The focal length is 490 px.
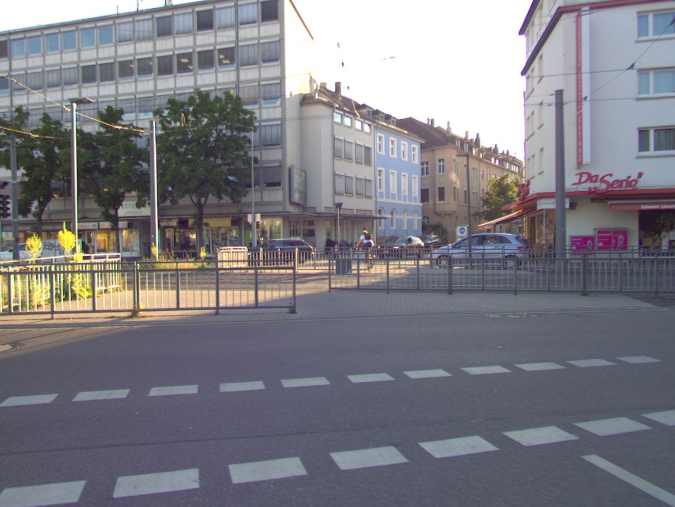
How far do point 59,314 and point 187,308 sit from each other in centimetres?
218

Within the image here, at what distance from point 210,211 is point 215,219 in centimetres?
221

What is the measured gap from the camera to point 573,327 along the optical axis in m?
7.58

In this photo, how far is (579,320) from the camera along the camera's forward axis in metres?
8.05

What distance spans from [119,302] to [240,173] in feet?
77.9

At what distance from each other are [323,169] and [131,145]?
15534 millimetres

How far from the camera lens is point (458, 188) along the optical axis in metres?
69.2

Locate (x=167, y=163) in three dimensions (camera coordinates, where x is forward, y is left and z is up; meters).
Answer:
(31.44, 11.28, 5.81)

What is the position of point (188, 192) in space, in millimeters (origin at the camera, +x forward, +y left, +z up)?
(30960, 9683, 3844)

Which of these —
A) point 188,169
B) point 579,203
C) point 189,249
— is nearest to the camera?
point 579,203

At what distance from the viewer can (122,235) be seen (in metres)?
39.7

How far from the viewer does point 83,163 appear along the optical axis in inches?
1224

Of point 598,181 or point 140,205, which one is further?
point 140,205

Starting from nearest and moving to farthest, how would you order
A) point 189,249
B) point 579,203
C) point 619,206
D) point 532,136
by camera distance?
point 619,206 < point 579,203 < point 532,136 < point 189,249

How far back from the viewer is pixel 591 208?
26.5 metres

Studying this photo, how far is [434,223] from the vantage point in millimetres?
66700

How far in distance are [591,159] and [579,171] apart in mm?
743

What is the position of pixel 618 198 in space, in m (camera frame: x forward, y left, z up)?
(26.18, -14.12, 2.75)

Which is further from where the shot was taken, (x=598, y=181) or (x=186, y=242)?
(x=186, y=242)

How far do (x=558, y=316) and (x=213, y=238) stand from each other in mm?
35337

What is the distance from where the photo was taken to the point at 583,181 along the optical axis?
86.8ft

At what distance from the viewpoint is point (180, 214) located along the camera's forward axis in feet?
126

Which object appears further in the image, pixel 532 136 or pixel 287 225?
pixel 287 225
